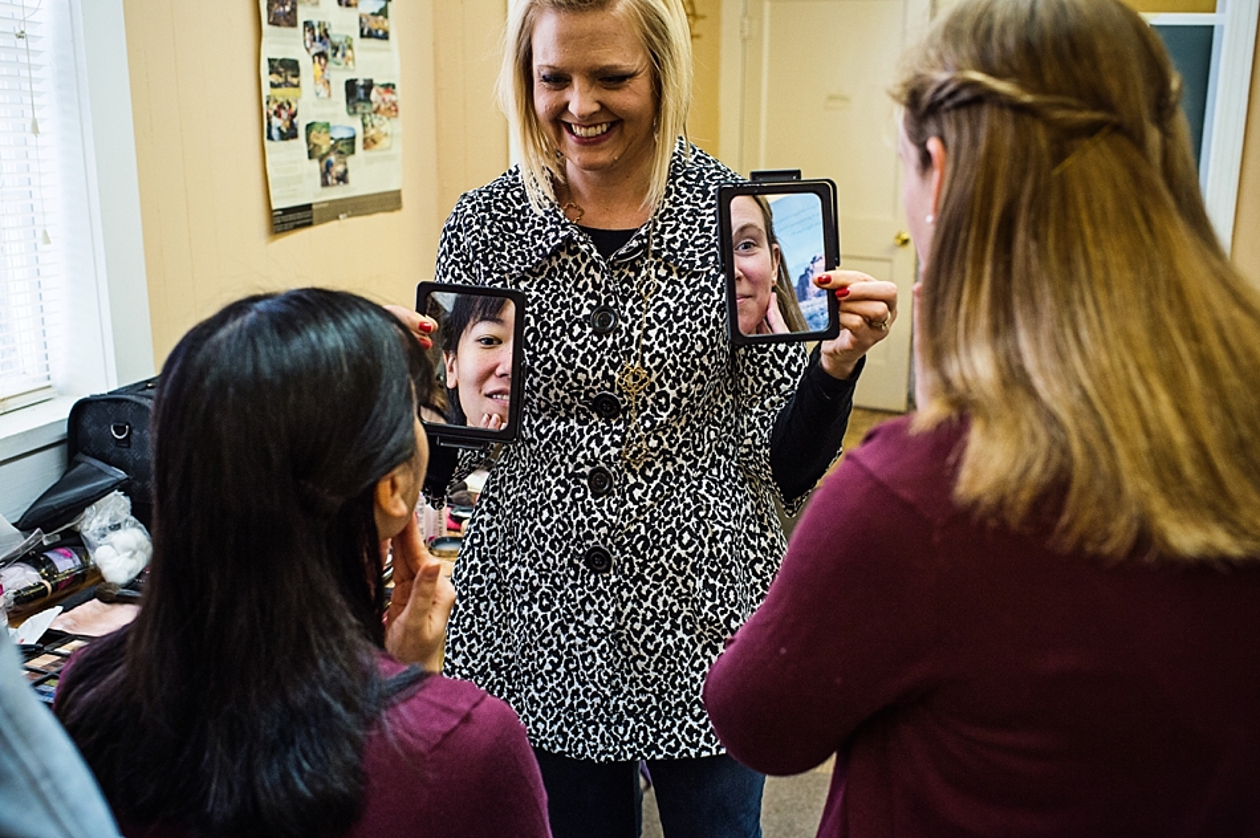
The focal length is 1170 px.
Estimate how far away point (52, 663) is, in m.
1.51
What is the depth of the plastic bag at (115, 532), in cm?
178.4
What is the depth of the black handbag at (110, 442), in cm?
184.7
